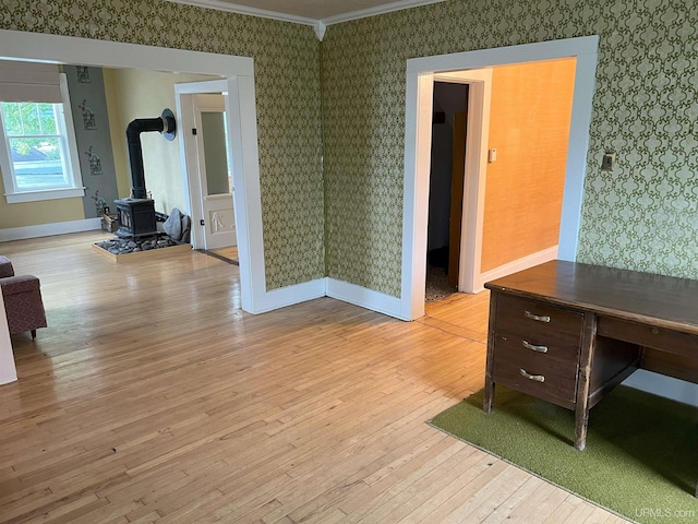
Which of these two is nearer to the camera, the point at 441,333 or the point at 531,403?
the point at 531,403

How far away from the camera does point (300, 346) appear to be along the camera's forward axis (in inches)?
145

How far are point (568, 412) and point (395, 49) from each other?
275 cm

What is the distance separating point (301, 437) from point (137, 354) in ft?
5.34

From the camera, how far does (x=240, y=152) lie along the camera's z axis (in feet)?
13.1

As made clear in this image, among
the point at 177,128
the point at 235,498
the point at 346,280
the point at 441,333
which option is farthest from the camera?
the point at 177,128

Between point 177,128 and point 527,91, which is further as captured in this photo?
point 177,128

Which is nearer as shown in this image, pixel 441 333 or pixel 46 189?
pixel 441 333

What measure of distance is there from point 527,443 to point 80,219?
298 inches

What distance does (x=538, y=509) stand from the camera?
6.77ft

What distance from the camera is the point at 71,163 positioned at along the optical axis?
7.66 m

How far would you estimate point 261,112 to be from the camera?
4055mm

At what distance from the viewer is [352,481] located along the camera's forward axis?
7.36ft

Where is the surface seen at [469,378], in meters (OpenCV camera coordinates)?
(0.76, 0.73, 3.18)

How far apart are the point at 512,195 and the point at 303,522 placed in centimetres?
382

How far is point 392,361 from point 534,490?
1384 mm

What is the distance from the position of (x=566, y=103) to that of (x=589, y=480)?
4.26m

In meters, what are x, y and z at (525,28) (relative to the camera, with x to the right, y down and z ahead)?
(1.05, -1.39, 2.99)

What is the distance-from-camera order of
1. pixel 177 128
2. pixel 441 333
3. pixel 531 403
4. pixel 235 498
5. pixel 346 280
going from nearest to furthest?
1. pixel 235 498
2. pixel 531 403
3. pixel 441 333
4. pixel 346 280
5. pixel 177 128

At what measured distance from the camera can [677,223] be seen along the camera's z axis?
2598mm

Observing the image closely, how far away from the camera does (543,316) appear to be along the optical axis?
2387mm

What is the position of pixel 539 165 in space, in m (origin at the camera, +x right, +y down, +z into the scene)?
(1.94, -0.99, 5.14)

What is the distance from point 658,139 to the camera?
259 centimetres
